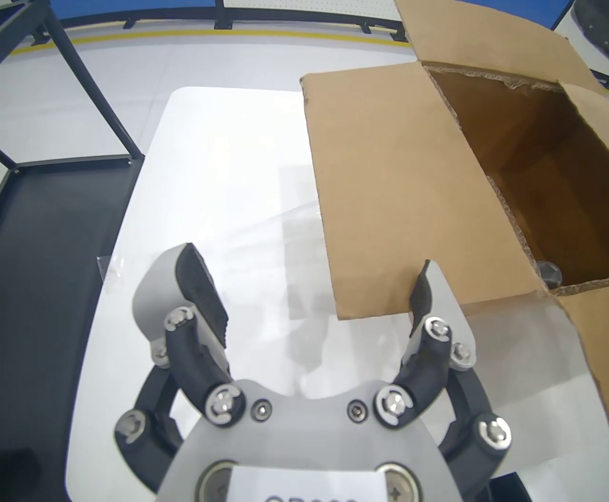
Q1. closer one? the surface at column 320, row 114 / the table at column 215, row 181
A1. The surface at column 320, row 114.

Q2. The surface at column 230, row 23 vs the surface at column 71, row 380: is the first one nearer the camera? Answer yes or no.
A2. No.

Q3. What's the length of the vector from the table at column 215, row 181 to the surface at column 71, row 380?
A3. 45.0 cm.

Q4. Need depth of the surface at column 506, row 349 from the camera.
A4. 26.3 cm.

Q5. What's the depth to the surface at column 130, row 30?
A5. 164.5 cm.

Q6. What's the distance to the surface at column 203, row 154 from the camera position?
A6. 34.7 cm.

